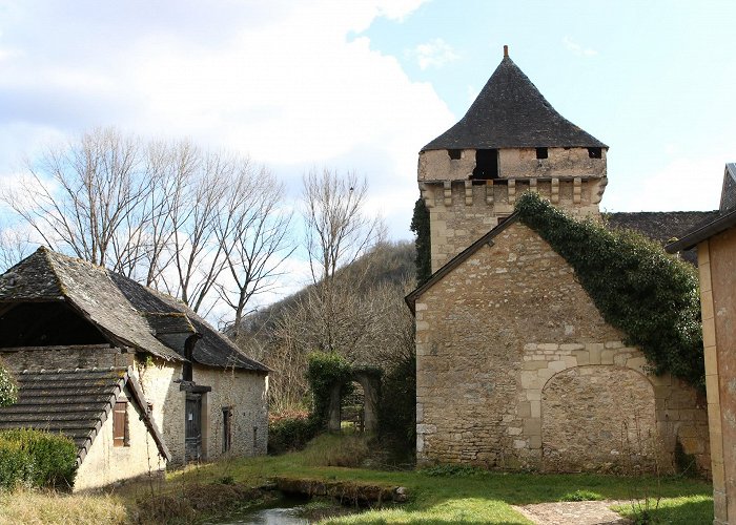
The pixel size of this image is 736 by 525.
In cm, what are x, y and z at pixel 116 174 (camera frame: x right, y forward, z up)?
(-1069, 3041, 373)

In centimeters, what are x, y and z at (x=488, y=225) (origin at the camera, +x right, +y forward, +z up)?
(311, 1852, 97)

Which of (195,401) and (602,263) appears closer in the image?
(602,263)

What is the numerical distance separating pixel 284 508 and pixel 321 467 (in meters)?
3.04

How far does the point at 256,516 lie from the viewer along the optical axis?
11.7 metres

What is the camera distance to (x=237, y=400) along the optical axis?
20891mm

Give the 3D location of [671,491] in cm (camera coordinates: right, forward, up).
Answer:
(477, 1125, -361)

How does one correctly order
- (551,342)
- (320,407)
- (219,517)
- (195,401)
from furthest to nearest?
(320,407) > (195,401) > (551,342) > (219,517)

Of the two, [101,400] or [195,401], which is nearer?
[101,400]

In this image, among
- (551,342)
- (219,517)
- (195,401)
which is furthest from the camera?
(195,401)

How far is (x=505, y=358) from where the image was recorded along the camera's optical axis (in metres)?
13.8

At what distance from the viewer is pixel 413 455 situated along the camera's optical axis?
54.8 feet

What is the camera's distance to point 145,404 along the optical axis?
13609mm

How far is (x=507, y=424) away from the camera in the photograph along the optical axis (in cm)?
1359

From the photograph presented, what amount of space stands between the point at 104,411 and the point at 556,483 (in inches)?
307

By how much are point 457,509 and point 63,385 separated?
292 inches

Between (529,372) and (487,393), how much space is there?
2.95ft

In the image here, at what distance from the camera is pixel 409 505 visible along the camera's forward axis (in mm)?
10914

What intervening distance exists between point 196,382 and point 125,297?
2.79m

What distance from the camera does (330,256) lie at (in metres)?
34.5

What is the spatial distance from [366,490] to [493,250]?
523 cm

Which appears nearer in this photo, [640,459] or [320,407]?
[640,459]

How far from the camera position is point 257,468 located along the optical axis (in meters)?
16.0
